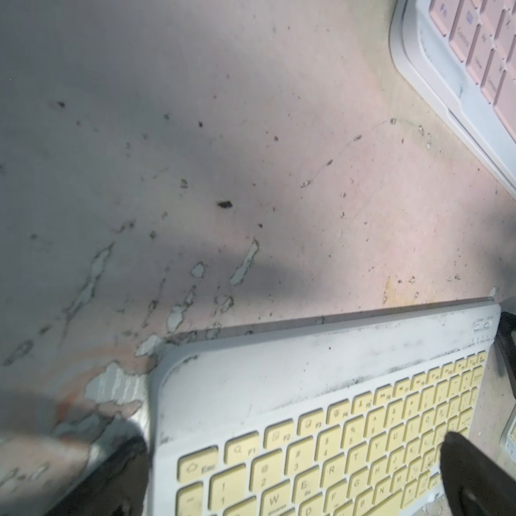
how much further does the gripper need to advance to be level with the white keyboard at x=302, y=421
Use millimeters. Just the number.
23
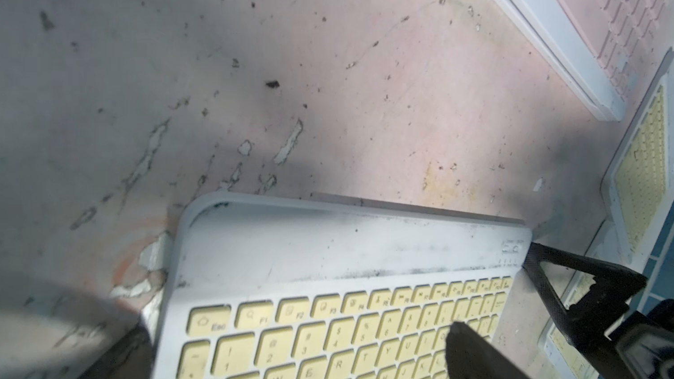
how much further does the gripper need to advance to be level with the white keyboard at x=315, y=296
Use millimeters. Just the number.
23
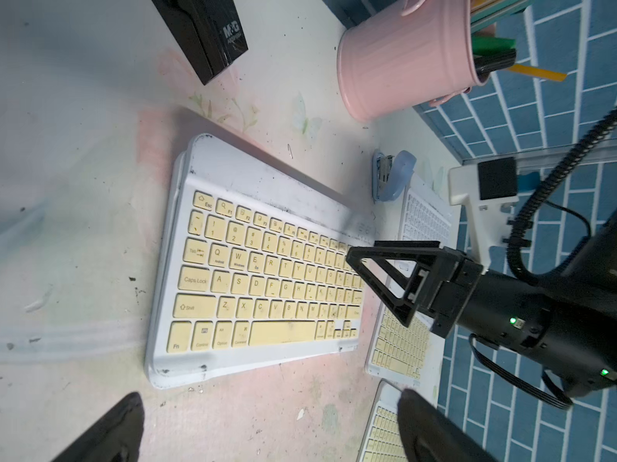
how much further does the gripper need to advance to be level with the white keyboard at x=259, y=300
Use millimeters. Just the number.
104
